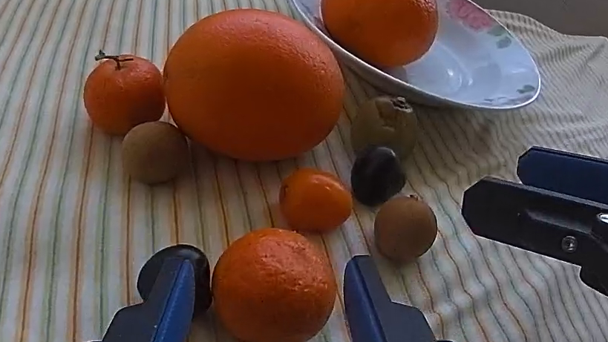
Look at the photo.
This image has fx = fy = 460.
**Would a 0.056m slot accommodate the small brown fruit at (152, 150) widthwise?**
yep

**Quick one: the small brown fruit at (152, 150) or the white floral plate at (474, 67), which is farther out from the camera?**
the white floral plate

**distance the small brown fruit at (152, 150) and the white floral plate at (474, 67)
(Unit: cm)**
23.3cm

